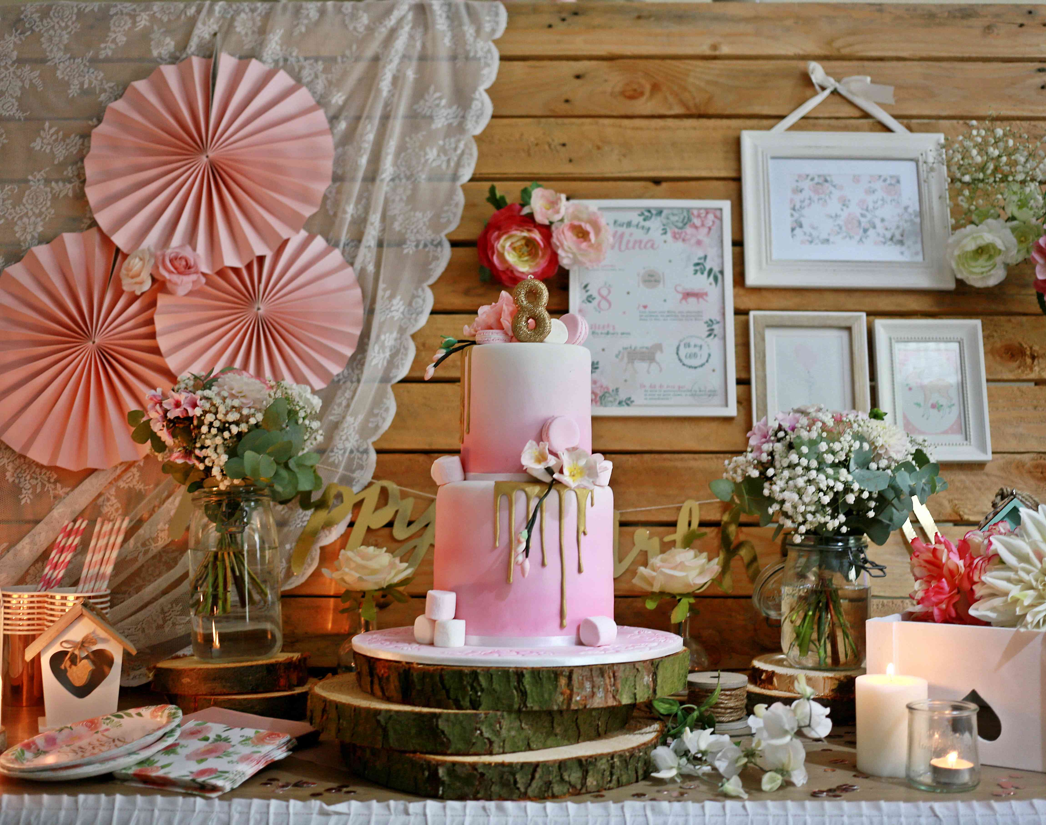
the flower bouquet in jar near (827,516) real width: 21.1 cm
the pink paper fan rosette near (209,161) physical width: 28.5 cm
camera depth of the two-tier pink ombre cake: 110.7 cm
the mason jar with flowers near (234,496) long side: 28.6 cm
the wood slice cake stand near (519,671) to the two-tier pink ombre cake near (512,495) straight line: 14.8 cm
